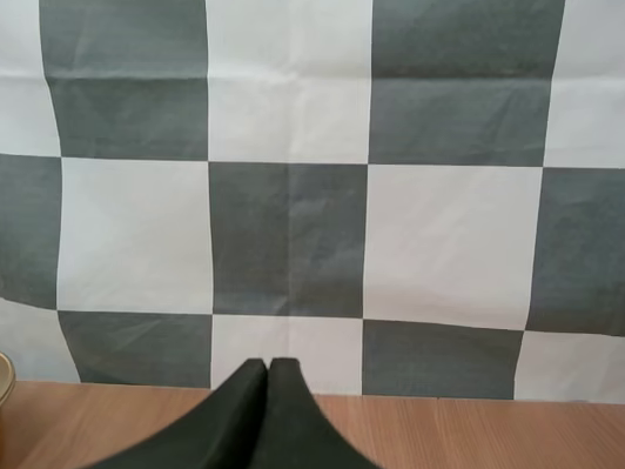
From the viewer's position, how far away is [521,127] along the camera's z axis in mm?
404

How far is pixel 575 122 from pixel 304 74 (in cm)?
24.3

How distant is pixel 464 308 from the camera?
1.445ft

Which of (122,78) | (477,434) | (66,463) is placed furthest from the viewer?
(122,78)

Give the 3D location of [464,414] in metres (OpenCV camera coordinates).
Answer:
(0.149, 0.176, 0.434)

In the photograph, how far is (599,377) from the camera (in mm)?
439

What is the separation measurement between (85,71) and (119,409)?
0.328 meters

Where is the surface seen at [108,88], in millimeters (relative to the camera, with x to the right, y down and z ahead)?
(-196, -140, 446)

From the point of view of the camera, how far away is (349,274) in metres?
0.455

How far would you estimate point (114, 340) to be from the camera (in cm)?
47.4

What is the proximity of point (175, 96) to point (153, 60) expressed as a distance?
0.038 meters

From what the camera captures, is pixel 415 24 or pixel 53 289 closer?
pixel 415 24

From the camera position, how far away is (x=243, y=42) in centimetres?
42.2

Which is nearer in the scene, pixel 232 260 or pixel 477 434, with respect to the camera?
pixel 477 434

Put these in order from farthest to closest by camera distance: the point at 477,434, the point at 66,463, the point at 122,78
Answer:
the point at 122,78
the point at 477,434
the point at 66,463

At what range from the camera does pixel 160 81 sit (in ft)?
1.441

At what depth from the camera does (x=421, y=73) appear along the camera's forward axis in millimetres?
405

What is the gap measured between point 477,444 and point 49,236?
1.523ft

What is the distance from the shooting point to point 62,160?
0.464 meters

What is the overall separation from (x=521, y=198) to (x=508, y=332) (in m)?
0.131

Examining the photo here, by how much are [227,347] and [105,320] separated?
5.13 inches

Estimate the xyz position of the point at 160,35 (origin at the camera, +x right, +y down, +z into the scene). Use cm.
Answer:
(-14.1, -18.4, 43.0)

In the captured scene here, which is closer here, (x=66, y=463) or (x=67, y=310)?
(x=66, y=463)
